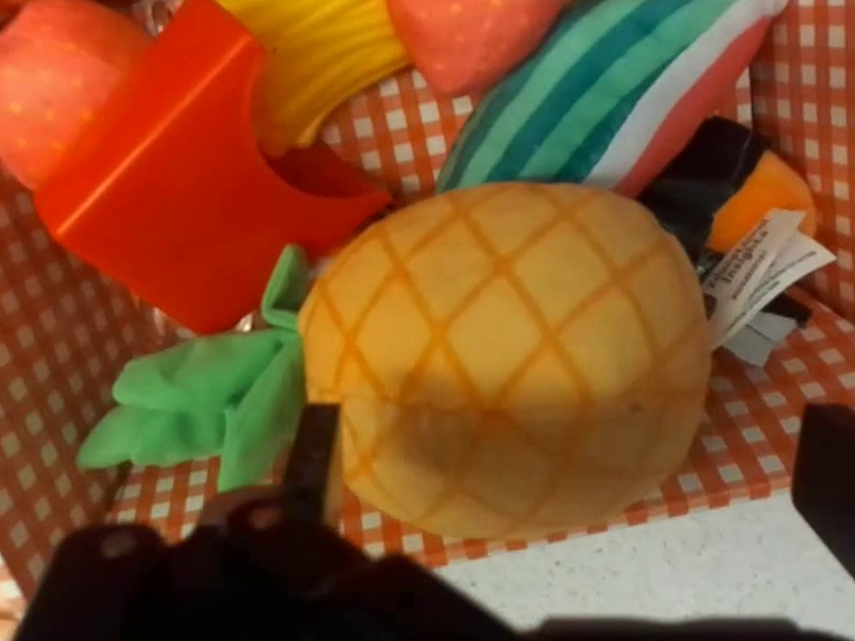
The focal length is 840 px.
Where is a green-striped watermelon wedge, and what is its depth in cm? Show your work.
Position in the image: (614, 72)
Edges: (553, 25), (680, 146)
Apparent span = sqrt((680 - 553)^2 + (146 - 25)^2) = 175 px
True span: about 4.5 cm
Distance from the camera = focal length * true span / apparent span = 840 * 4.5 / 175 = 21.6 cm
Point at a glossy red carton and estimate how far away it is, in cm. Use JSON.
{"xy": [179, 178], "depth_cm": 20.0}
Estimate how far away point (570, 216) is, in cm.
17.8
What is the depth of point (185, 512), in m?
0.233
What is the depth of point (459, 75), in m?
0.219
